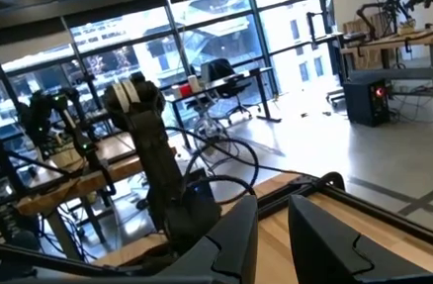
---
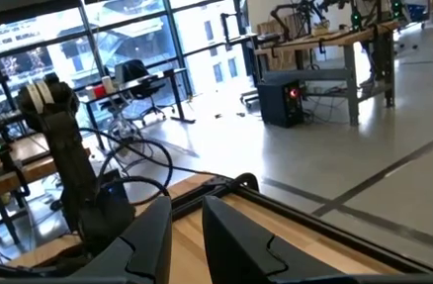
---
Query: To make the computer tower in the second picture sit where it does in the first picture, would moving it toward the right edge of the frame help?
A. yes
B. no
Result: A
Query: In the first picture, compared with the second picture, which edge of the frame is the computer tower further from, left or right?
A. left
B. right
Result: A
